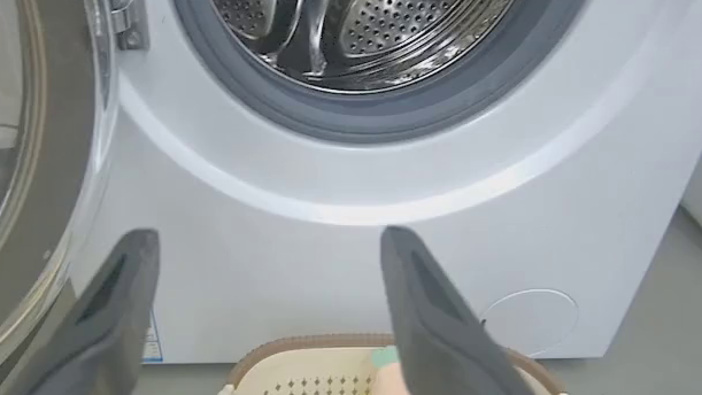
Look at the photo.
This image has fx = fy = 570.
Q1. Give me the range from the camera to the spot at (234,106). Round it.
A1. approximately 19 inches

Q2. Camera-to-spot at (635,214) range? Round it.
A2. approximately 23 inches

Q3. Would you say the spot at (255,252) is behind the spot at (662,394), depth-wise, from the camera's view?
A3. nope

